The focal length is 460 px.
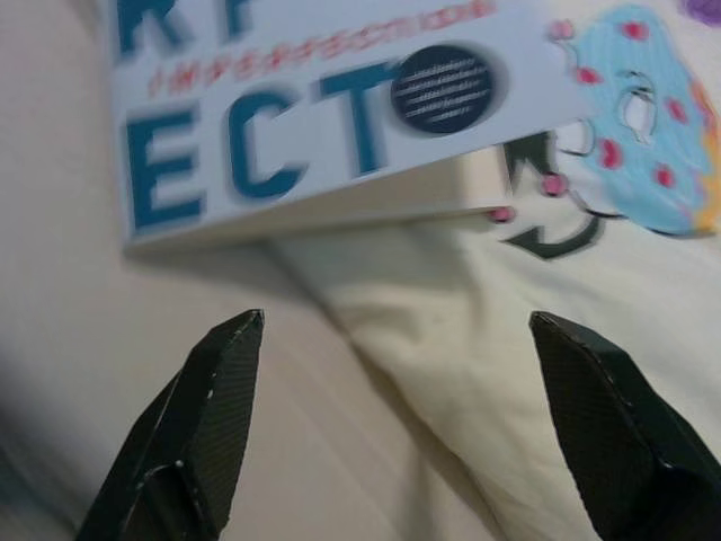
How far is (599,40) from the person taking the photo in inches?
8.78

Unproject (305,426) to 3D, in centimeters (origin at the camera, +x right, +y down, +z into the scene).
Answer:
(-1.8, 5.3, 15.0)

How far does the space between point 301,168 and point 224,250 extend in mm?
41

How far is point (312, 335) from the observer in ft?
0.528

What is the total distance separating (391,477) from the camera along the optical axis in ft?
0.506

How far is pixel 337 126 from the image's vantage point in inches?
5.93

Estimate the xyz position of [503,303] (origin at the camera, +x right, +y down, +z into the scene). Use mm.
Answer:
(52, 14, 169)

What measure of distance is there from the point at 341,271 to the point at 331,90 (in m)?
0.062

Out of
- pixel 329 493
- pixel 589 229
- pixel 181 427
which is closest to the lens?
pixel 181 427

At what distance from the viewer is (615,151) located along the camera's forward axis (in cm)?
20.4

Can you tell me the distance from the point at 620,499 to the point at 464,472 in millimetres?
94

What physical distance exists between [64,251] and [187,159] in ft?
0.160

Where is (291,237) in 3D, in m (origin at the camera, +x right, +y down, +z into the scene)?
(-0.025, -0.010, 0.169)

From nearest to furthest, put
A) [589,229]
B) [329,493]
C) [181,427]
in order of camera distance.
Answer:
[181,427] < [329,493] < [589,229]

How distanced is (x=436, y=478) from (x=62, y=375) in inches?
4.94

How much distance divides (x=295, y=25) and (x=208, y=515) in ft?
0.489

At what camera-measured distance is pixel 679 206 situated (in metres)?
0.205

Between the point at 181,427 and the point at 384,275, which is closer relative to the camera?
the point at 181,427

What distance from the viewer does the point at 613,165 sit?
0.661ft

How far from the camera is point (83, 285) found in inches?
5.77

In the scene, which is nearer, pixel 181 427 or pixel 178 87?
pixel 181 427

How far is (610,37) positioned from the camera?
0.741ft
